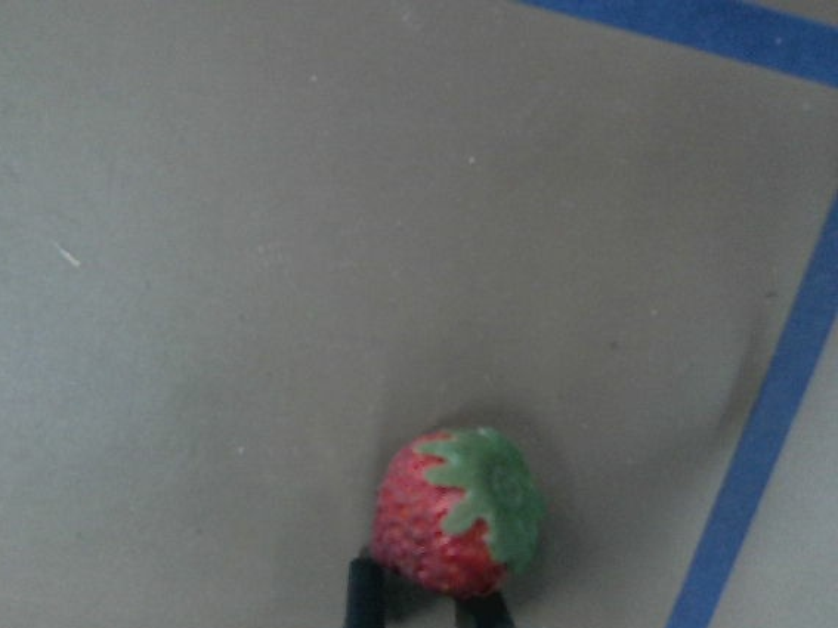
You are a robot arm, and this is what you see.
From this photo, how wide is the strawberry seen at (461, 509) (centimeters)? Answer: Approximately 3.2 cm.
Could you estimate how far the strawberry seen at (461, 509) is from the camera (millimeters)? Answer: About 131 mm from the camera.
